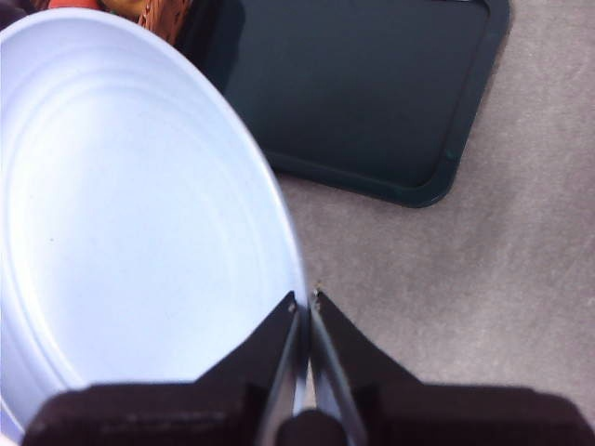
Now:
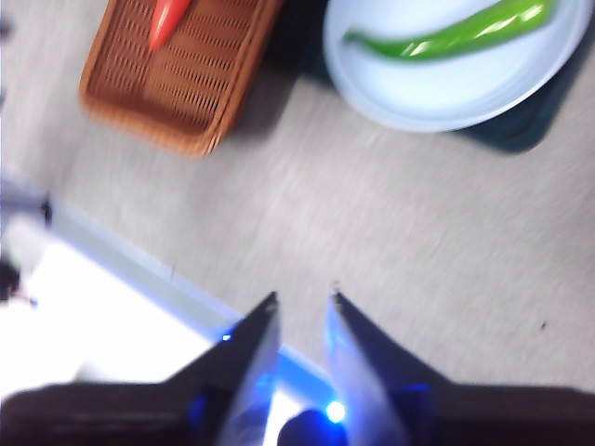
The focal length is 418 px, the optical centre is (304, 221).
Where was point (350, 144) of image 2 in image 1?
hidden
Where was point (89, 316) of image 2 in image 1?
out of view
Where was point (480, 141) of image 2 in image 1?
[384, 196]
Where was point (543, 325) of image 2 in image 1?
hidden
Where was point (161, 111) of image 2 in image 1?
hidden
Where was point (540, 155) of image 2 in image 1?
[453, 205]
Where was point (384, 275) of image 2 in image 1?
hidden
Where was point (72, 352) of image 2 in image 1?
out of view
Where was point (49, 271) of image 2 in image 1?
out of view
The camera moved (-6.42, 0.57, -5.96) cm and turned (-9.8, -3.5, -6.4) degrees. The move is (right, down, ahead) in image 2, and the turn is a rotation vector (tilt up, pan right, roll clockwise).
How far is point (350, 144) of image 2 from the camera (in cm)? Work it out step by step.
Same point in image 1: hidden, so can't triangulate
Depth ≈ 38.4 cm
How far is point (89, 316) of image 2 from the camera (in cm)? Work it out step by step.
Same point in image 1: out of view, so can't triangulate
Depth ≈ 49.1 cm
